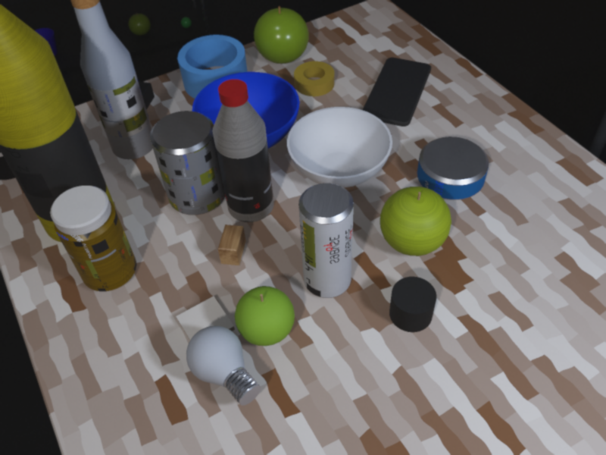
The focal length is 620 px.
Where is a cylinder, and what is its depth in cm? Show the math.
Location: (412, 304)
Opposite edges: (408, 332), (416, 277)
Apparent span = sqrt((416 - 408)**2 + (332 - 277)**2) = 56 px
Physical span ~ 5.8 cm
Depth = focal length * physical span / apparent span = 620 * 5.8 / 56 = 64.2 cm
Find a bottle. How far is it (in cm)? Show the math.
Location: (242, 154)
Opposite edges: (218, 154), (266, 146)
Apparent span = sqrt((266 - 218)**2 + (154 - 146)**2) = 49 px
Physical span ~ 5.4 cm
Depth = focal length * physical span / apparent span = 620 * 5.4 / 49 = 68.3 cm
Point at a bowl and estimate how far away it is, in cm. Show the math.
Location: (339, 145)
Opposite edges: (287, 138), (390, 153)
Apparent span = sqrt((390 - 287)**2 + (153 - 138)**2) = 104 px
Physical span ~ 13.1 cm
Depth = focal length * physical span / apparent span = 620 * 13.1 / 104 = 78.1 cm
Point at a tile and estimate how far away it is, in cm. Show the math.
Location: (204, 318)
Opposite edges: (186, 333), (224, 312)
Apparent span = sqrt((224 - 186)**2 + (333 - 312)**2) = 43 px
Physical span ~ 4.6 cm
Depth = focal length * physical span / apparent span = 620 * 4.6 / 43 = 66.3 cm
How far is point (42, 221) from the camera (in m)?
0.73
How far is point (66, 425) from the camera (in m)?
0.60
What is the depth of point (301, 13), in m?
2.45
